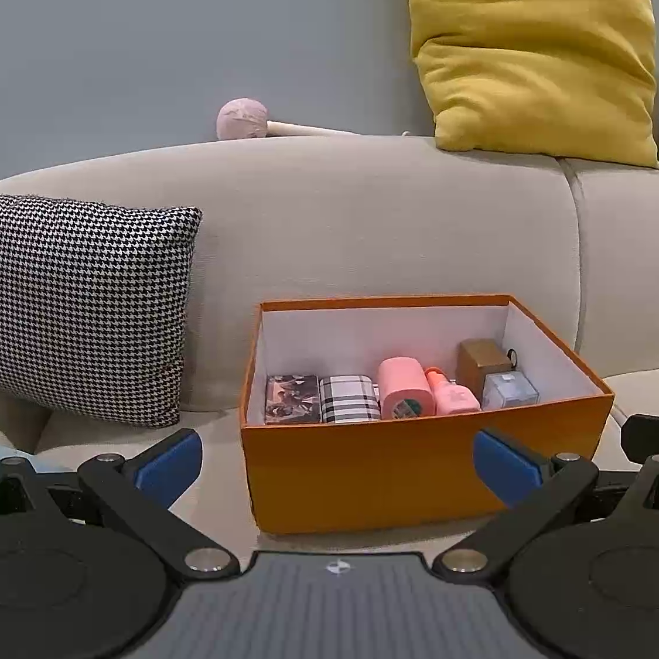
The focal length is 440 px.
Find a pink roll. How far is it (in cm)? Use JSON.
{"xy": [405, 387], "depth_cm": 41.4}
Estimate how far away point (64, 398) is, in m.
0.400
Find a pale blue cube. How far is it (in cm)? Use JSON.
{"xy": [510, 390], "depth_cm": 42.0}
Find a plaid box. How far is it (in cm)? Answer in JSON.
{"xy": [349, 399], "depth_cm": 45.3}
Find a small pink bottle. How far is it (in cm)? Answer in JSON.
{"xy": [450, 398], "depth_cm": 41.8}
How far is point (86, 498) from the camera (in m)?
0.079
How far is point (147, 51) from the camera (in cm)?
51.9
